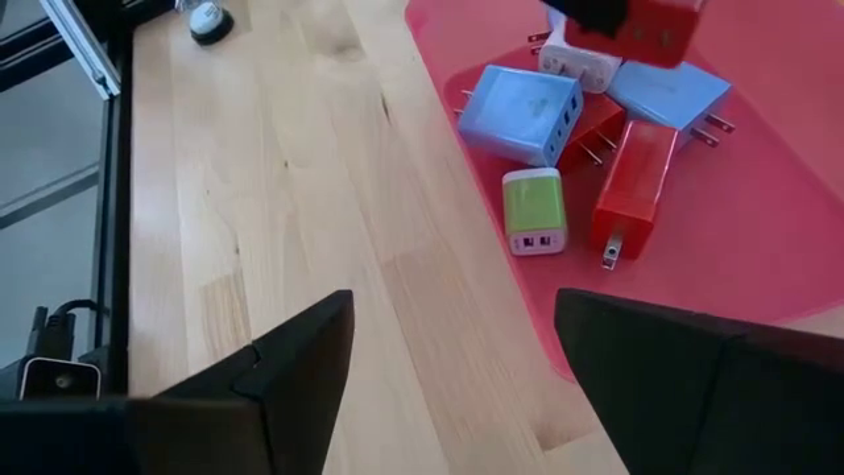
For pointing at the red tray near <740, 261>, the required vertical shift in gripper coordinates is down.
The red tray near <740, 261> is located 191 millimeters from the end effector's fingertips.
